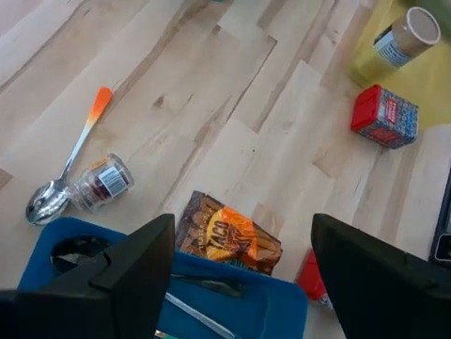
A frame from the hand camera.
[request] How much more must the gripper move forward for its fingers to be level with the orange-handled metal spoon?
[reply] Approx. 21.2 centimeters
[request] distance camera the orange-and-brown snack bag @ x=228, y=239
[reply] Approx. 34.2 centimeters
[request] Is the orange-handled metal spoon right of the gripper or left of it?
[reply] Left
